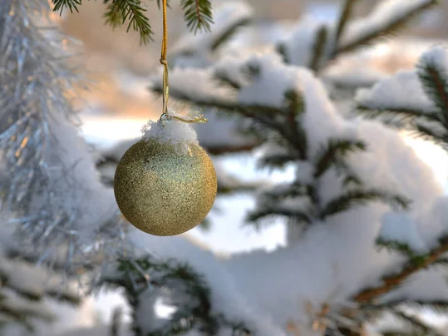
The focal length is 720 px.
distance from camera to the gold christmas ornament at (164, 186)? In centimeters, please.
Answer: About 41.9 centimeters
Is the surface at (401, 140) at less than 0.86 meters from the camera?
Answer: Yes
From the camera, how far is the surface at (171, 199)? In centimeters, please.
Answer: About 42.0 centimeters
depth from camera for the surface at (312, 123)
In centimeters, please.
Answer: About 60.7 centimeters
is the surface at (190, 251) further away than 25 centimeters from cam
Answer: Yes
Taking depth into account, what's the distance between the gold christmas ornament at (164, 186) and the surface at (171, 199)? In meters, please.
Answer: About 0.008 meters
